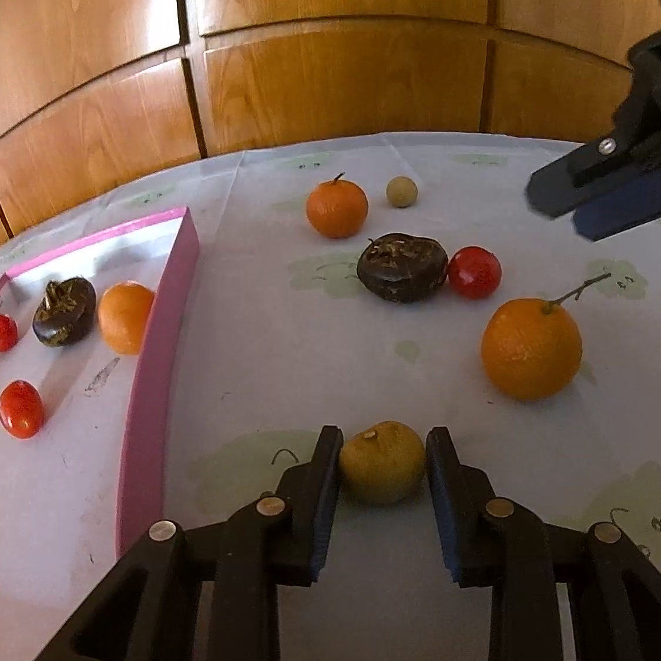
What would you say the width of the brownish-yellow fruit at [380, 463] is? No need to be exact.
0.03 metres
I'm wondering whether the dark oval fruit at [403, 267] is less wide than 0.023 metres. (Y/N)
N
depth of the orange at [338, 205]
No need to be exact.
0.21 metres
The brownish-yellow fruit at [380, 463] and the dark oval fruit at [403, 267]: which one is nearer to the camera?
the brownish-yellow fruit
